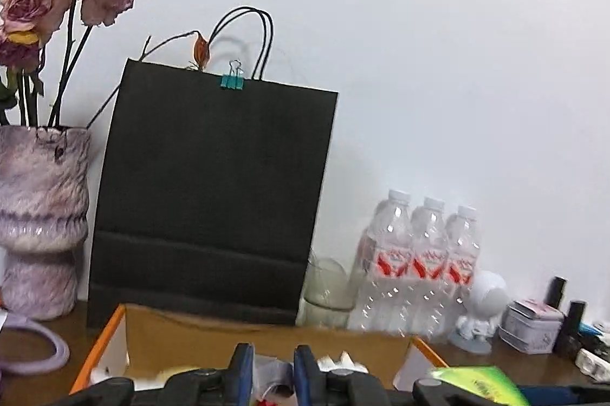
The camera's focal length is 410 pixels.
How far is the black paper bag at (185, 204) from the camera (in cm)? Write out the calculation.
Real span ≈ 24.7 cm
Edge pixels: (99, 191), (313, 225)
Span in the image = √((313 − 99)² + (225 − 191)²) = 217 px
Depth = focal length × real span ÷ span in the image = 410 × 24.7 ÷ 217 = 46.7 cm
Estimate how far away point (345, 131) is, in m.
0.557
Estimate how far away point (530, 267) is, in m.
0.671
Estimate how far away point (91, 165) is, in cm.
50.1
